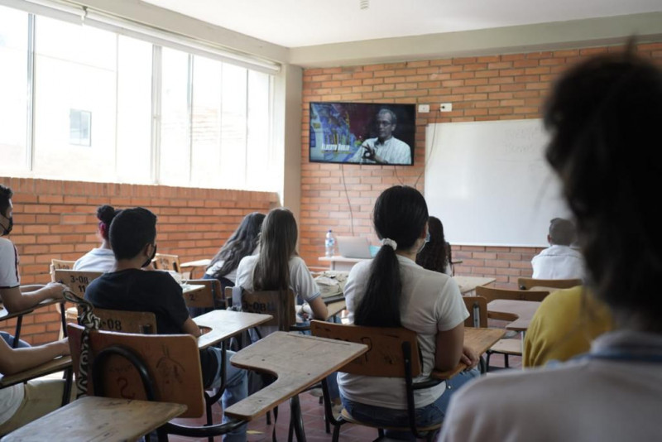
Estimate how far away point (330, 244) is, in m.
7.30
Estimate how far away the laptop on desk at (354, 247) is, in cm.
654.1
